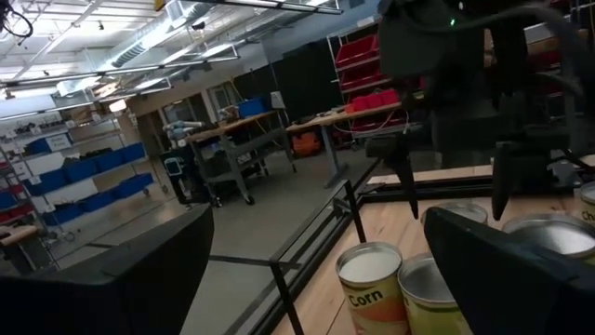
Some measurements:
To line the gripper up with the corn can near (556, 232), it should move 218 mm right and 86 mm down.
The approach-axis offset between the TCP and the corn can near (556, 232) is 134 mm.
